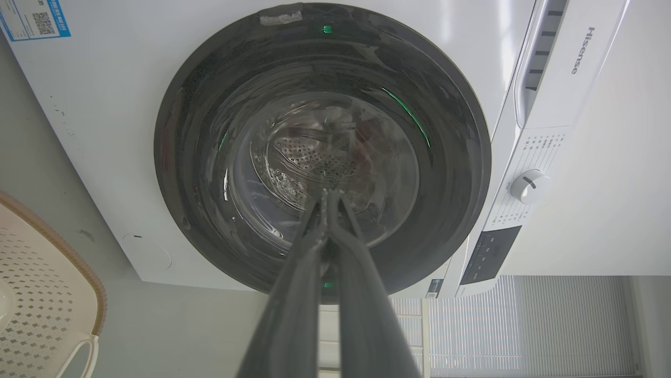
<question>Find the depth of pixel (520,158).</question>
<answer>Approximately 0.39 m.</answer>
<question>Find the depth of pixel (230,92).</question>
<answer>Approximately 0.33 m.</answer>
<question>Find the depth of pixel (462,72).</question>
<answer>Approximately 0.30 m.</answer>
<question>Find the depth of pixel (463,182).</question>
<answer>Approximately 0.36 m.</answer>
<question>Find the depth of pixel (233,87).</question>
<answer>Approximately 0.33 m.</answer>
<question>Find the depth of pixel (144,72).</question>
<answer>Approximately 0.36 m.</answer>
